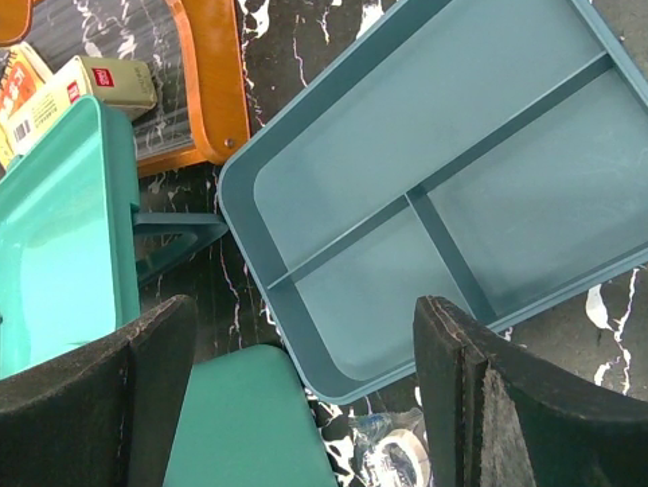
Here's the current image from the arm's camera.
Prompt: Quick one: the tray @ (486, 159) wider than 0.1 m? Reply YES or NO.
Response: YES

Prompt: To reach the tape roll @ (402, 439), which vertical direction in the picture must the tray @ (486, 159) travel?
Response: down

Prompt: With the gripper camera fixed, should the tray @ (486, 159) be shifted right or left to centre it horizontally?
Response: left

